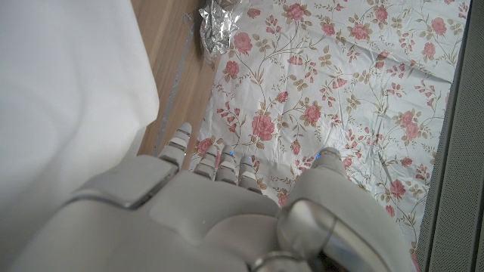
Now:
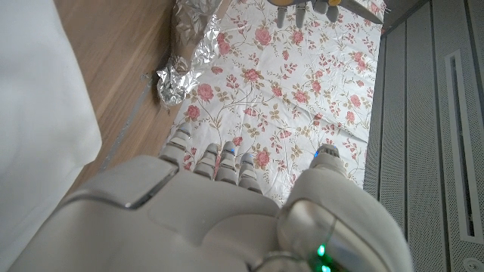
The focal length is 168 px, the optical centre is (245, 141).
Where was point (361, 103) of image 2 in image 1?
[448, 29]
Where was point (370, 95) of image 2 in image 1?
[464, 15]
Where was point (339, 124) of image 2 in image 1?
[412, 62]
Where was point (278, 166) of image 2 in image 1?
[331, 121]
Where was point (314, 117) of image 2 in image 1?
[378, 57]
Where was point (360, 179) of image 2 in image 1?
[436, 130]
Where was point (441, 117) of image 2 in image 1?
out of view
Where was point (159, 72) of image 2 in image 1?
[202, 12]
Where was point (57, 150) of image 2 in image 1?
[121, 105]
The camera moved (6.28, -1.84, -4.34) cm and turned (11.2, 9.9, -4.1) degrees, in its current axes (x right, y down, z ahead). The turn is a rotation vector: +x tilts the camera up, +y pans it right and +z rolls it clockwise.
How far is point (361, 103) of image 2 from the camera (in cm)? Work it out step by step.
In image 1: (448, 29)
Lens distortion: small, but non-square pixels can throw off triangulation
Depth by eye ≈ 85.6 cm
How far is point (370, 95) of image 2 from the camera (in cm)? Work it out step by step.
In image 1: (464, 15)
Lens distortion: small, but non-square pixels can throw off triangulation
Depth by eye ≈ 88.0 cm
